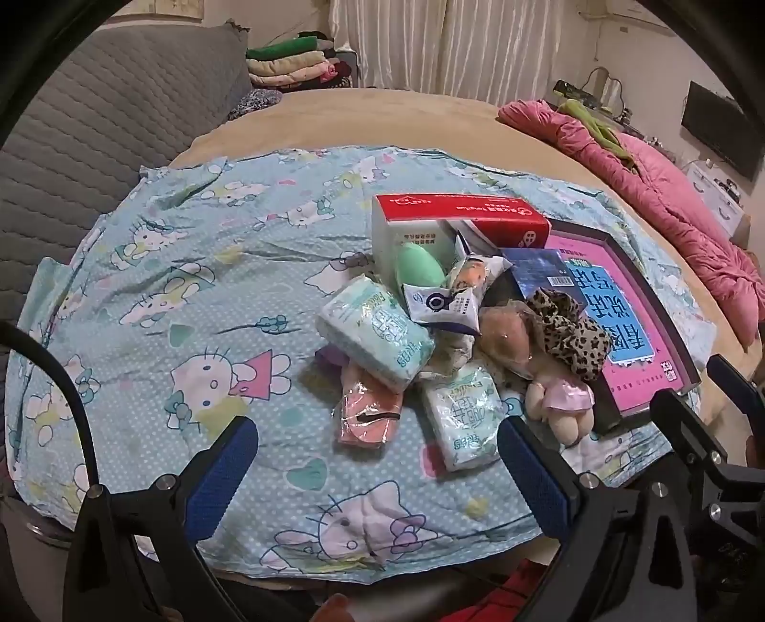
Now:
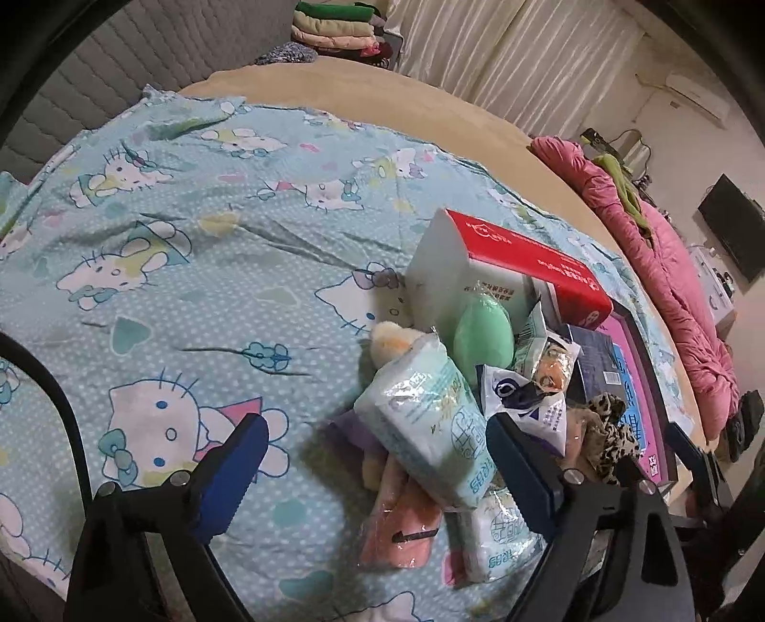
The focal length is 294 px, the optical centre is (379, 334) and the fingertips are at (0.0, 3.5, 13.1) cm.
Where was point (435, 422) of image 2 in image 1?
[358, 319]
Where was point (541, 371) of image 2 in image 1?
[458, 280]
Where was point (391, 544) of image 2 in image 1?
[358, 424]
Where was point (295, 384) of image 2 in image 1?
[292, 337]
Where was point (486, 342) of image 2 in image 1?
[411, 273]
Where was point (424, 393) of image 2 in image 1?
[351, 304]
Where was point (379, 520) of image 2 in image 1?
[346, 406]
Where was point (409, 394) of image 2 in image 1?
[340, 305]
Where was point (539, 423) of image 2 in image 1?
[450, 312]
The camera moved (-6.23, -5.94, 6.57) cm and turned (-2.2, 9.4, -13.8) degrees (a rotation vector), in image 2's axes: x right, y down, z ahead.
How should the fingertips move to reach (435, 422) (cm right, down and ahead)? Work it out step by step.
In image 1: (358, 319)
Lens distortion: small
With the camera's turn undone = (358, 319) rotated by (2.2, -9.4, 13.8) degrees = (315, 297)
Disparity in y = 297 - 422 = -125 px
Pixels from centre = 297 - 334 = -37 px
Depth = (focal length * move down - pixels from centre * move ahead) / disparity = (294 * (-5.94) - (-37) * 6.57) / (-125) = (-1746.36 - (-243.09)) / (-125) = -1503.27 / (-125) = 12.0 cm
Right of the camera ~ 2.4 cm
Down from the camera ~ 3.8 cm
Offset = (right, down, depth) - fingertips = (2.4, 3.8, 12.0) - (0.0, 3.5, 13.1) = (2.4, 0.3, -1.1) cm
If I closed now, would that point be between the fingertips? maybe
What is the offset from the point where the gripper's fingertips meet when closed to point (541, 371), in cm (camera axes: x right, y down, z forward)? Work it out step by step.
In image 1: (458, 280)
Lens distortion: too large to triangulate
Estimated depth ~ 15.3 cm
Right of the camera ~ 9.5 cm
Down from the camera ~ 2.1 cm
Offset = (right, down, depth) - fingertips = (9.5, 2.1, 15.3) - (0.0, 3.5, 13.1) = (9.5, -1.4, 2.2) cm
If I closed now, would that point be between the fingertips? no
